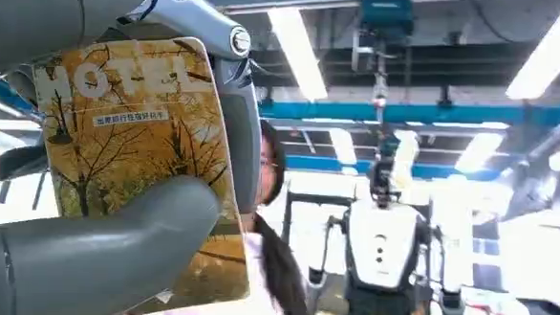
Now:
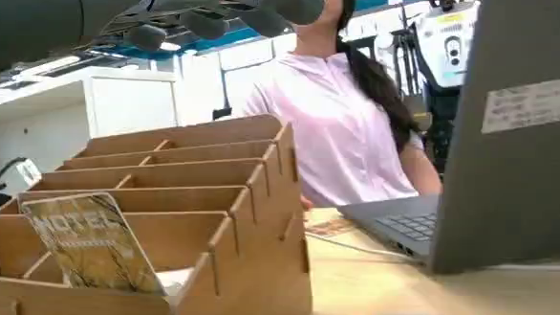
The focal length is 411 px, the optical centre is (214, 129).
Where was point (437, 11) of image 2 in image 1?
[372, 204]
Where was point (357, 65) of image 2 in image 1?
[268, 252]
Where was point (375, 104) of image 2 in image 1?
[272, 302]
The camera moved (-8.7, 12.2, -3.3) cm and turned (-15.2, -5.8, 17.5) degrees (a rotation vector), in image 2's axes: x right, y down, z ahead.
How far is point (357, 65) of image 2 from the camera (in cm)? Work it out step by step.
Same point in image 1: (268, 252)
Lens distortion: small
With the camera's turn undone = (268, 252) rotated by (15.2, 5.8, -17.5) degrees = (326, 115)
Parallax in y = 115 - 65 = 50 px
Pixels from centre = 115 - 129 = -14 px
Depth = (focal length * move down - pixels from centre * move ahead) / parallax = (411 * 12.2 - (-14) * (-3.3)) / 50 = (5014.2 - 46.2) / 50 = 4968 / 50 = 99.4 cm
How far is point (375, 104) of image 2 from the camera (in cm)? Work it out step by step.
Same point in image 1: (272, 302)
Lens distortion: small
With the camera's turn undone = (272, 302) rotated by (15.2, 5.8, -17.5) degrees = (341, 158)
Parallax in y = 158 - 104 = 54 px
Pixels from centre = 158 - 129 = 29 px
Depth = (focal length * move down - pixels from centre * move ahead) / parallax = (411 * 12.2 - 29 * (-3.3)) / 54 = (5014.2 - (-95.7)) / 54 = 5109.9 / 54 = 94.6 cm
